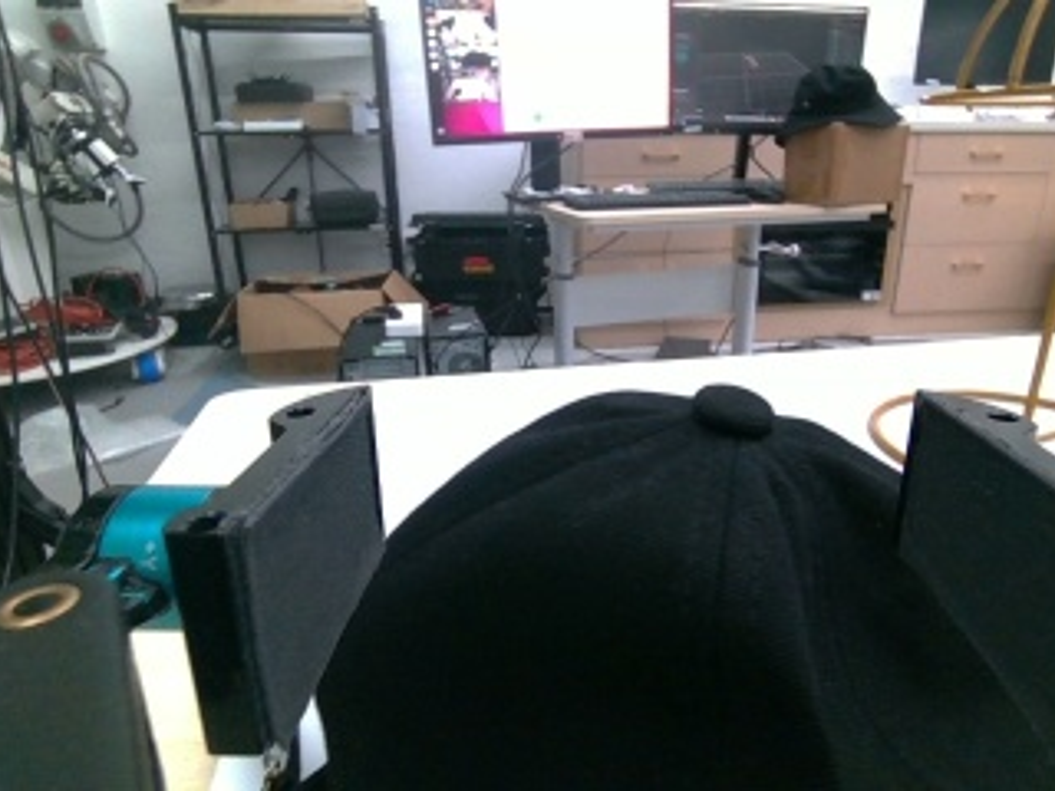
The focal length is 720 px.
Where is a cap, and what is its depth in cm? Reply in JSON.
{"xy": [835, 93], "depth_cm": 161.5}
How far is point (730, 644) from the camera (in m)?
0.11
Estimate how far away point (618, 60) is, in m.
1.73
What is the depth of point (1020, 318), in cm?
297.0
